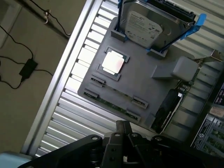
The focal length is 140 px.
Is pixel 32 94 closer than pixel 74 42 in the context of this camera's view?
No

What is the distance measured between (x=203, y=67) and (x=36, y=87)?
124.3 cm

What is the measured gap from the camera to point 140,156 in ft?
0.258

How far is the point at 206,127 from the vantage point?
0.317m

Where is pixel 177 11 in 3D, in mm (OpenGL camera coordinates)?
(85, 95, -175)

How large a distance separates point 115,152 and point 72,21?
50.68 inches

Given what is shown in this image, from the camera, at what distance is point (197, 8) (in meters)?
0.325

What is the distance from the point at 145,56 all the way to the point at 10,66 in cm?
131.7

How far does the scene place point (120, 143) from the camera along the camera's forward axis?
0.094 metres

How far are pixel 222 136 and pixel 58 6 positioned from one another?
137.1 centimetres

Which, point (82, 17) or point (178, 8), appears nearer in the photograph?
point (178, 8)

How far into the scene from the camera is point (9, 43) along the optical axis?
1194mm

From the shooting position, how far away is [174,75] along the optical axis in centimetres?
19.3

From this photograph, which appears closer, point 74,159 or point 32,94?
point 74,159

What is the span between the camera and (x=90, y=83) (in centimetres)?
33.0

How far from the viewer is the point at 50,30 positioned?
3.849 feet

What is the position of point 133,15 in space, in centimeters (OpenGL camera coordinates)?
(3.4, 10.8, -21.3)
